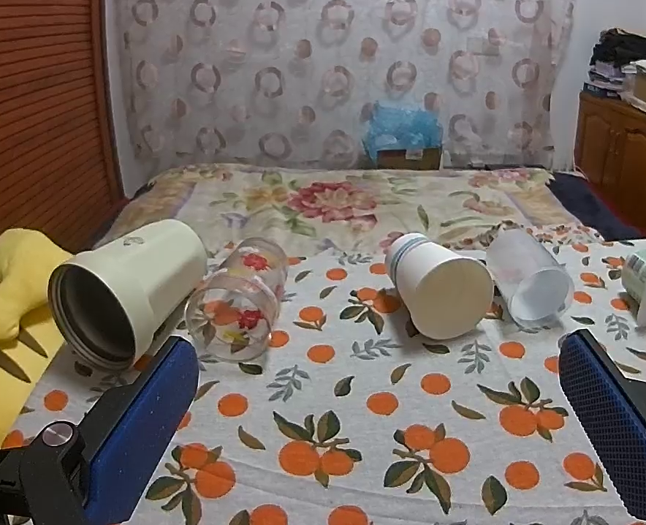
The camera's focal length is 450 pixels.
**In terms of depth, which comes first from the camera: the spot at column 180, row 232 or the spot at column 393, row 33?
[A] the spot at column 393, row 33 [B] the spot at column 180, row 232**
[B]

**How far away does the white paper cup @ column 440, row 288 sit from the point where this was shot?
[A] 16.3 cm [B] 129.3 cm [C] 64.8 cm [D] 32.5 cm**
[D]

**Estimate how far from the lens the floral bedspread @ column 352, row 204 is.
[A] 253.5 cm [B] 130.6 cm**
[B]

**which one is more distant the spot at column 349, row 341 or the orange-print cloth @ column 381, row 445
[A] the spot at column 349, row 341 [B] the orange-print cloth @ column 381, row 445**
[A]

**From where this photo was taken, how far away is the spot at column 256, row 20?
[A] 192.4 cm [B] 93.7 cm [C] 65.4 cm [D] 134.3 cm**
[A]

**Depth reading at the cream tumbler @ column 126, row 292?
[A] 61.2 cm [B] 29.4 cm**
[B]

